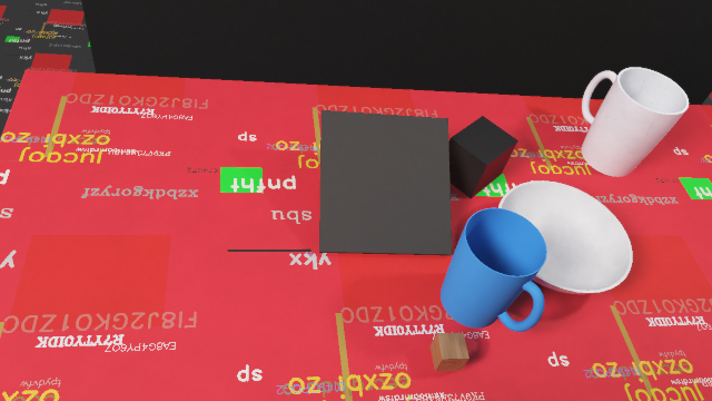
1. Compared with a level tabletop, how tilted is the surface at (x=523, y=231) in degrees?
88
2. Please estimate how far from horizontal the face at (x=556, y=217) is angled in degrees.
40
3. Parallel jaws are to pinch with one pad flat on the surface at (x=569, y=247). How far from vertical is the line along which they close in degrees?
2
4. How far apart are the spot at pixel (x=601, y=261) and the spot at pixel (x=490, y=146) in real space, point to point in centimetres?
18.1
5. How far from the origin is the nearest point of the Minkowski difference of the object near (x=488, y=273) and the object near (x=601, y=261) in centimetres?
1.0
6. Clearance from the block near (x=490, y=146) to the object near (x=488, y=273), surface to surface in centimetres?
10.7
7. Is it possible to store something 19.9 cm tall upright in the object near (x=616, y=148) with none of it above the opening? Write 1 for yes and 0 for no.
0
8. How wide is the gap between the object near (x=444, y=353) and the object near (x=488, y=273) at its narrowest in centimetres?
2.4
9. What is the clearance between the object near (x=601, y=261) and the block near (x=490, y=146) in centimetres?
3.5
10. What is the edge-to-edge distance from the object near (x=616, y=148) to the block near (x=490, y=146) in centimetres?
12.9
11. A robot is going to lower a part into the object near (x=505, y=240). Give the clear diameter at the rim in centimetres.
7.7
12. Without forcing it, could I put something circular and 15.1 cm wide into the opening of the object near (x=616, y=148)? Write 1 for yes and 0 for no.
0
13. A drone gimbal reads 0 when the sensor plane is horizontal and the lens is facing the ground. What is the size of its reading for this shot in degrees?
42
